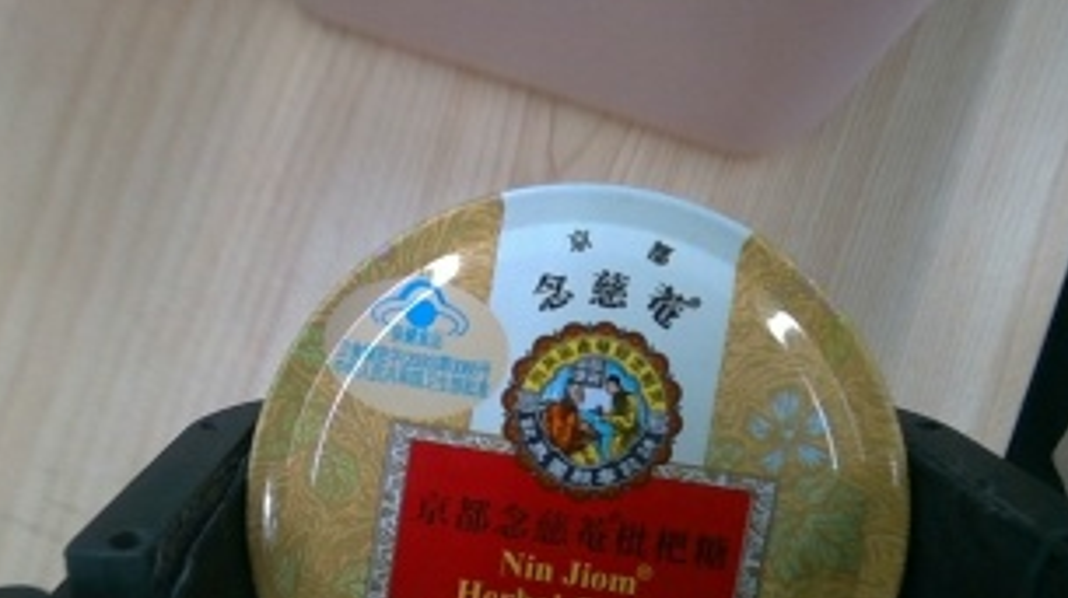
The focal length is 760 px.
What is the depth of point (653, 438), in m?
0.069
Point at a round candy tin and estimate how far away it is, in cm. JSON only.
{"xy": [583, 508], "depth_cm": 6.9}
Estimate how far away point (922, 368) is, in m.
0.185
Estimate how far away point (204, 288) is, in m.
0.199
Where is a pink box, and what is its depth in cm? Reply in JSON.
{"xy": [726, 61], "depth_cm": 15.7}
